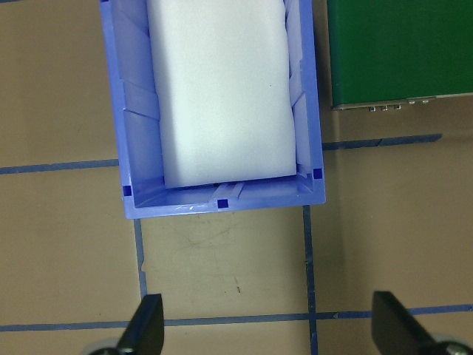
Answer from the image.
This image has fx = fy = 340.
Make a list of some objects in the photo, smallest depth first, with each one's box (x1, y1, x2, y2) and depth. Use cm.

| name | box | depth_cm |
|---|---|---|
| blue plastic bin | [101, 0, 325, 219] | 36.3 |
| white foam sheet | [148, 0, 296, 188] | 42.6 |

